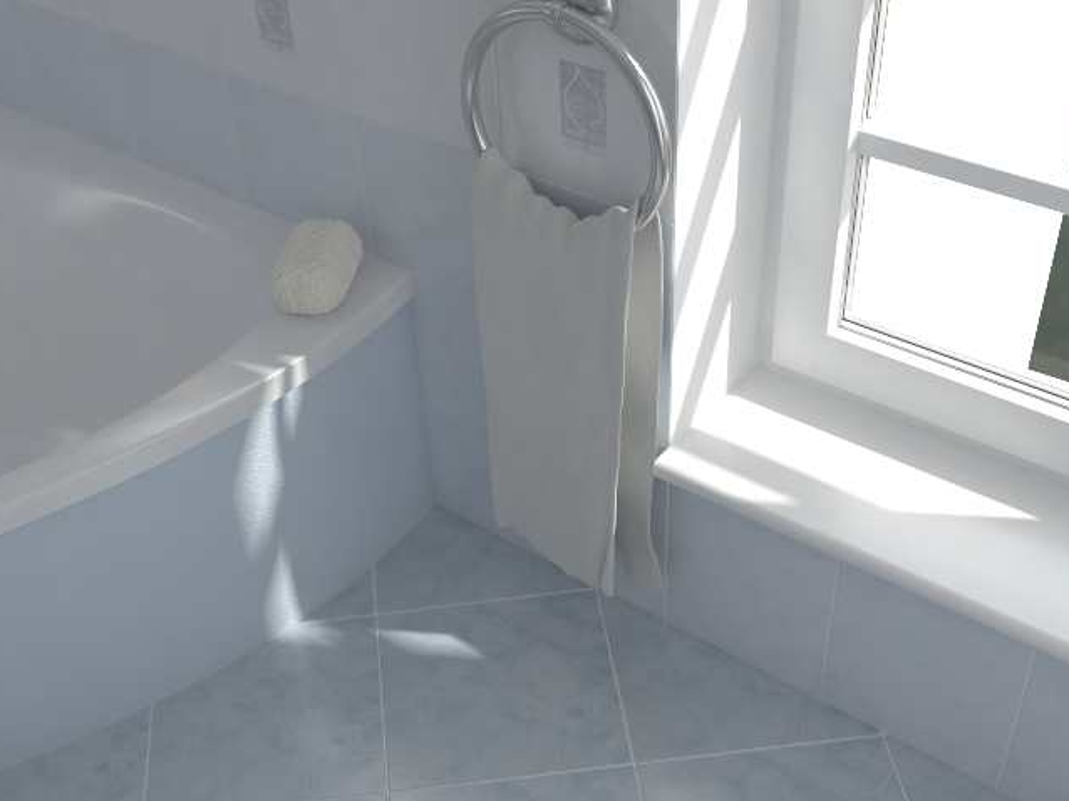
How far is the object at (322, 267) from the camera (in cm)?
204.5
